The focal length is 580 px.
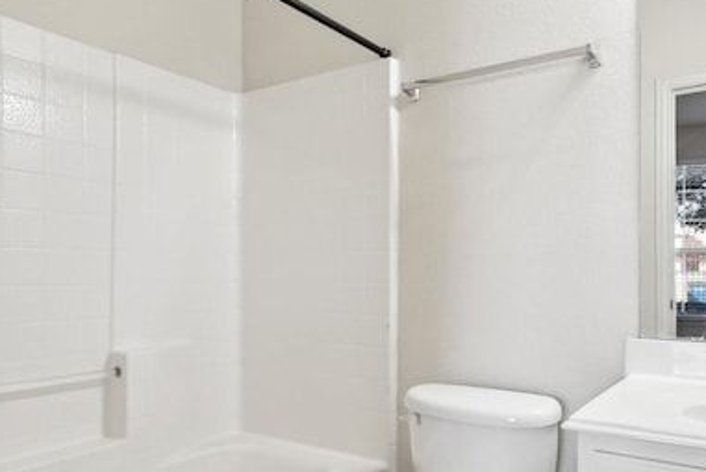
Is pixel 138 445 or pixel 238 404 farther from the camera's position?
pixel 238 404

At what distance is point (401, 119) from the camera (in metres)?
2.00

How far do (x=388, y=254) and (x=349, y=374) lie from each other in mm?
458

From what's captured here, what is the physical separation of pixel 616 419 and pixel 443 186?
1009mm

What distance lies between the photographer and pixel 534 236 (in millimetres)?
1655

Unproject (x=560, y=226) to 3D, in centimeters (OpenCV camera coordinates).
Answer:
(60, -3, 160)

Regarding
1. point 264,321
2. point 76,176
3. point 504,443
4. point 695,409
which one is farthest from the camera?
point 264,321

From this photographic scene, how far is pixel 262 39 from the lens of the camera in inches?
96.5

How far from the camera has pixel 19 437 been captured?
5.89 ft

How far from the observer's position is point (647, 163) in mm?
1467

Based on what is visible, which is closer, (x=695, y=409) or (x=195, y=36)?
(x=695, y=409)

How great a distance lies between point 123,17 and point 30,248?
2.78ft

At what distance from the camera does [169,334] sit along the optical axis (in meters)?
2.17

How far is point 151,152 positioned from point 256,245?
497mm

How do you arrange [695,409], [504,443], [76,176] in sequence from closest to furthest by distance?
[695,409]
[504,443]
[76,176]

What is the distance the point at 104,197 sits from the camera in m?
2.03

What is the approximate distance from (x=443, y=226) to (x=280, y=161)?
2.46 ft

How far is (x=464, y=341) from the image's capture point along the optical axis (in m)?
1.80

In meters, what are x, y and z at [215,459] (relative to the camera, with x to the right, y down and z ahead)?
(-0.49, 0.82, 2.15)

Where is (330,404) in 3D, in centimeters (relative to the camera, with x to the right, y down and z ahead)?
(-7, 61, 209)

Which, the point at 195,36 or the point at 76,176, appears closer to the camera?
the point at 76,176

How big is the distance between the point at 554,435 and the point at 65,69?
5.94 feet

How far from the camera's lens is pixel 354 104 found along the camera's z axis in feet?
6.85
